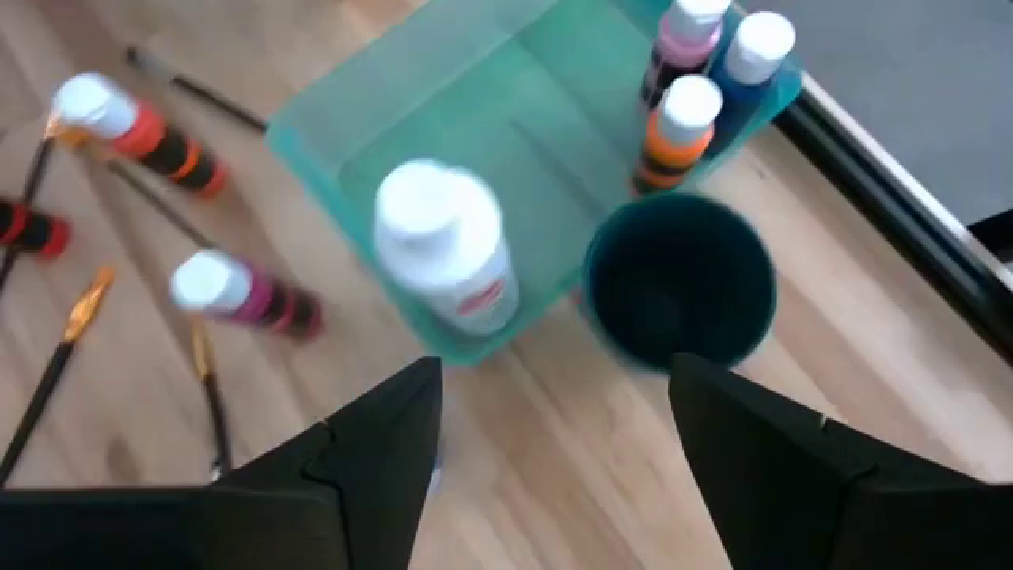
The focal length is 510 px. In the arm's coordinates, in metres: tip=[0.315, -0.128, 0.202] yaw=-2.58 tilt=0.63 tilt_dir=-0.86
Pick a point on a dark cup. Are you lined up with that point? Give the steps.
Dark cup: at (681, 295)
Spot straight below the gripper: (571, 407)
Offset right in the image: about 0.068 m
Offset up in the image: about 0.065 m
Image right, in the arm's axes = (cos(yaw), sin(yaw)) = (cos(-2.58), sin(-2.58)) = (-0.846, -0.533)
Image up, in the arm's axes = (-sin(yaw), cos(yaw)) = (0.533, -0.846)
Move = offset right * image right + offset up * image up = 0.068 * (-0.846, -0.533) + 0.065 * (0.533, -0.846) = (-0.023, -0.091) m
New position = tip + move = (0.315, -0.128) + (-0.023, -0.091) = (0.292, -0.219) m
Length of the move = sqrt((-0.023)^2 + (-0.091)^2) = 0.094 m
Lined up (within 0.02 m)? 0.094 >= 0.02, so no
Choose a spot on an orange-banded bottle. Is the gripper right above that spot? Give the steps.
Orange-banded bottle: at (681, 121)
Spot straight below the gripper: (571, 407)
Offset right in the image: about 0.056 m
Offset up in the image: about 0.128 m
Image right, in the arm's axes = (cos(yaw), sin(yaw)) = (cos(-2.58), sin(-2.58)) = (-0.846, -0.533)
Image up, in the arm's axes = (-sin(yaw), cos(yaw)) = (0.533, -0.846)
Move = offset right * image right + offset up * image up = 0.056 * (-0.846, -0.533) + 0.128 * (0.533, -0.846) = (0.021, -0.138) m
New position = tip + move = (0.315, -0.128) + (0.021, -0.138) = (0.336, -0.266) m
Length of the move = sqrt(0.021^2 + (-0.138)^2) = 0.140 m
Lined up (within 0.02 m)? 0.140 >= 0.02, so no
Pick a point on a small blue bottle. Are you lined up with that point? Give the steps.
Small blue bottle: at (744, 73)
Spot straight below the gripper: (571, 407)
Offset right in the image: about 0.092 m
Offset up in the image: about 0.162 m
Image right, in the arm's axes = (cos(yaw), sin(yaw)) = (cos(-2.58), sin(-2.58)) = (-0.846, -0.533)
Image up, in the arm's axes = (-sin(yaw), cos(yaw)) = (0.533, -0.846)
Move = offset right * image right + offset up * image up = 0.092 * (-0.846, -0.533) + 0.162 * (0.533, -0.846) = (0.009, -0.186) m
New position = tip + move = (0.315, -0.128) + (0.009, -0.186) = (0.324, -0.314) m
Length of the move = sqrt(0.009^2 + (-0.186)^2) = 0.186 m
Lined up (within 0.02 m)? 0.186 >= 0.02, so no
